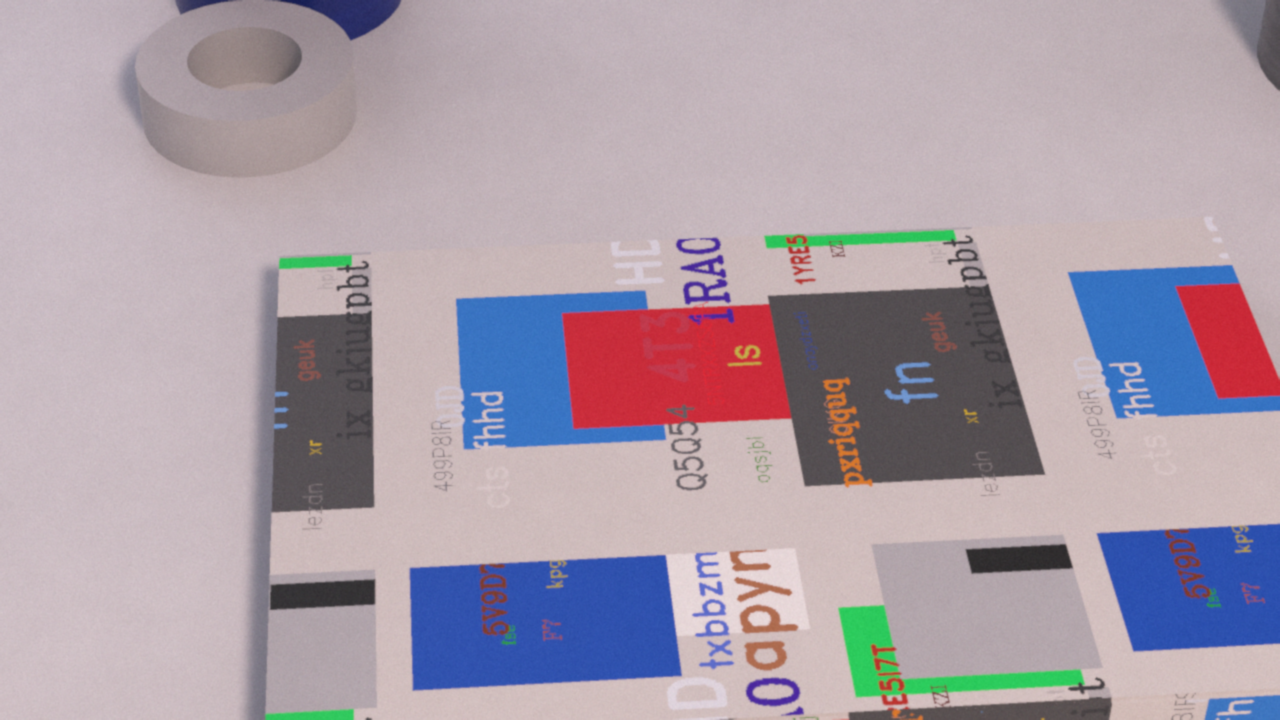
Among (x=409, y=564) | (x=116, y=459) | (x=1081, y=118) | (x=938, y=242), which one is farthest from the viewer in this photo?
(x=1081, y=118)

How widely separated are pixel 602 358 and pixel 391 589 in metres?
0.092

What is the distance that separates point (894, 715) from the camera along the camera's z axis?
1.835 ft

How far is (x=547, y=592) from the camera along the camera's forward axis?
58.4 cm

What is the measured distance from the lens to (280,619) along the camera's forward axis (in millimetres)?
577

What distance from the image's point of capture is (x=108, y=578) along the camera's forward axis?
60.8 centimetres

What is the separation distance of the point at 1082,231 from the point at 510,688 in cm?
21.6

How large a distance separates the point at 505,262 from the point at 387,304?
0.034 meters

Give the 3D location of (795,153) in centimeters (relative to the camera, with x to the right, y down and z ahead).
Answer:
(4.4, -5.8, 73.9)

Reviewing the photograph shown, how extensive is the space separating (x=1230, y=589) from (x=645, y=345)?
0.506ft

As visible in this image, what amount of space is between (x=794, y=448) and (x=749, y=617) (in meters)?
0.057

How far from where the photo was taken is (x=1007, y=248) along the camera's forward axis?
2.236 feet

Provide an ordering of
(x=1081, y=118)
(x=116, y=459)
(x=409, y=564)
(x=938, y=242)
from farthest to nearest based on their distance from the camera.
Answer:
(x=1081, y=118) > (x=938, y=242) > (x=116, y=459) > (x=409, y=564)

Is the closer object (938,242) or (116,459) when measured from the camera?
(116,459)

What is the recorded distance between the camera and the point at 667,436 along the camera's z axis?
62.4 cm

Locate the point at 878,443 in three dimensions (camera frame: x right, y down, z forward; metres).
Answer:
(0.056, 0.020, 0.623)

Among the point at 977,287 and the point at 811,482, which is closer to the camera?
the point at 811,482

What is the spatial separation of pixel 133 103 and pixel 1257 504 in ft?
1.110

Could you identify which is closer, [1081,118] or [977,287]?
[977,287]

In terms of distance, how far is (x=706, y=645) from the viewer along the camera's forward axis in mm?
573

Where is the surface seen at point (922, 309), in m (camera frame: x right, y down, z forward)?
(0.071, -0.013, 0.662)

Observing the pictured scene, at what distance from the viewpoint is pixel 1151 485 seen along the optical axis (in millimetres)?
614

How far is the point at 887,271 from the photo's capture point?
0.674 metres
